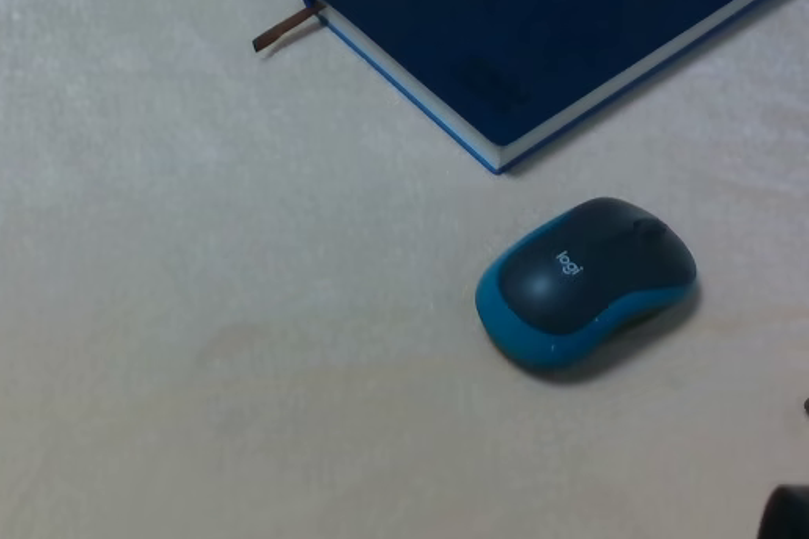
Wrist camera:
The physical width of the mouse comes out to 5.5 cm.
The object referred to as the mouse is roughly 8.7 cm long.
From the lens, the mouse is about 37.9 cm away.
